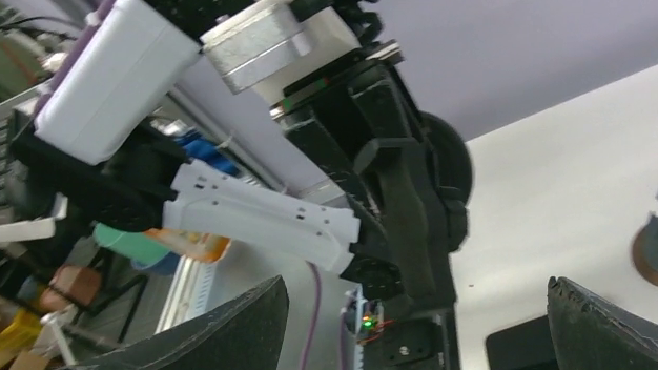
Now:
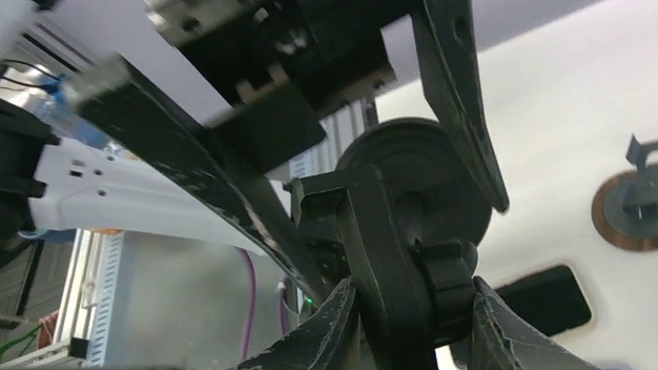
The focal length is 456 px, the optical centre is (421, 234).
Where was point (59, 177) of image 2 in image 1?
[188, 187]
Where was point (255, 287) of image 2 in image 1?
[319, 308]
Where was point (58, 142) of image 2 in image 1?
[191, 162]
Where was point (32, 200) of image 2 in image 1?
[166, 202]
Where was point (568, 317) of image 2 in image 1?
hidden
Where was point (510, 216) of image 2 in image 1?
[554, 254]
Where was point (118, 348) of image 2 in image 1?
hidden
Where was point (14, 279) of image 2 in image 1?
[118, 312]
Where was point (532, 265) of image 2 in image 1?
hidden
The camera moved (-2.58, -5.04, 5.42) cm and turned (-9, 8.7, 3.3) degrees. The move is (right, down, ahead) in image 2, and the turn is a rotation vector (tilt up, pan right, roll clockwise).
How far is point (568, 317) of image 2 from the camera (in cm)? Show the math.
Same point in image 1: hidden, so can't triangulate
Depth: about 44.6 cm
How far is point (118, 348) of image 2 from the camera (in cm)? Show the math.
Same point in image 1: hidden, so can't triangulate
Depth: about 67.0 cm
